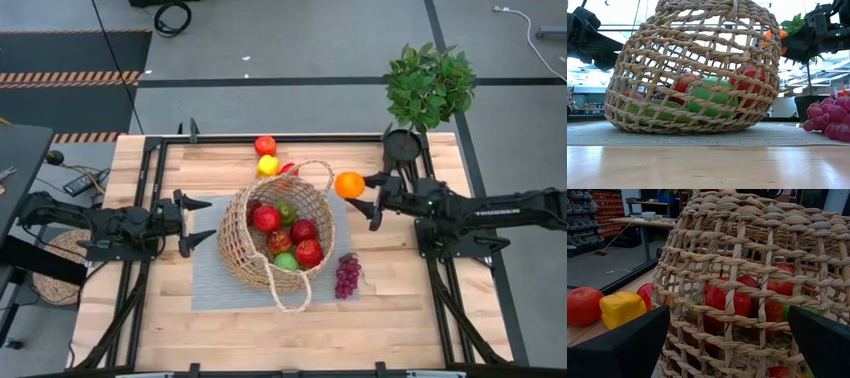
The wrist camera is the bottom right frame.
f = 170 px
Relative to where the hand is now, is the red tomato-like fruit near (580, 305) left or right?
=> left
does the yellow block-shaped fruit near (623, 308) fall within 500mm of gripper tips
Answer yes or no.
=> yes
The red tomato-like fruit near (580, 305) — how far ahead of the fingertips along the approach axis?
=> 18.3cm
